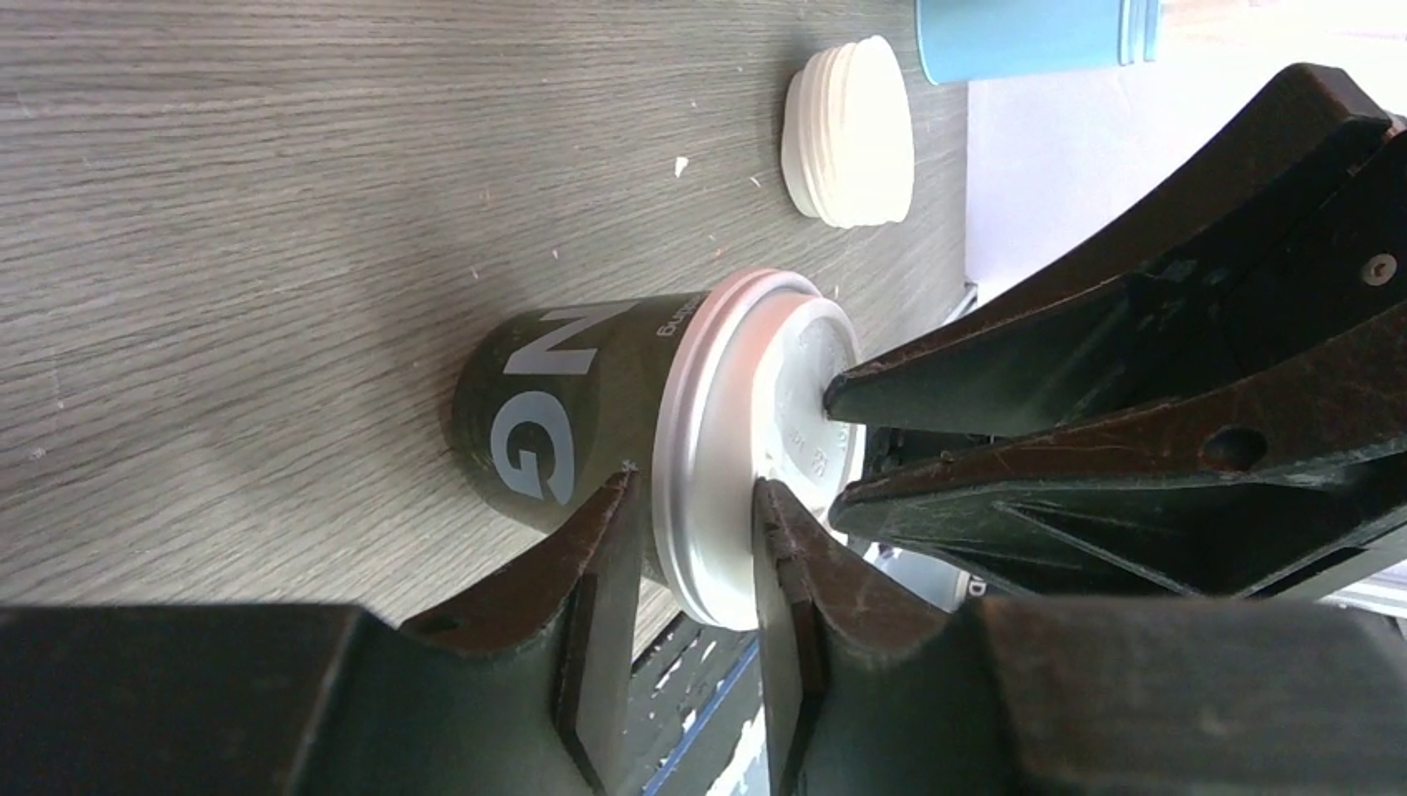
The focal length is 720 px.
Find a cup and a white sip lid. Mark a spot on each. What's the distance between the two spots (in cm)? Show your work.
Cup: pixel (984, 37), depth ≈ 51.6 cm
White sip lid: pixel (745, 430), depth ≈ 14.6 cm
Offset across the image ≈ 33.4 cm
Depth offset = 51.6 − 14.6 = 37.0 cm
Total distance = √(offset across the image² + depth offset²) = √(33.4² + 37.0²) = 49.8 cm
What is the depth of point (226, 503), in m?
0.159
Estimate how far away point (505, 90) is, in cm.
21.2
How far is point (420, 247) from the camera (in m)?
0.194
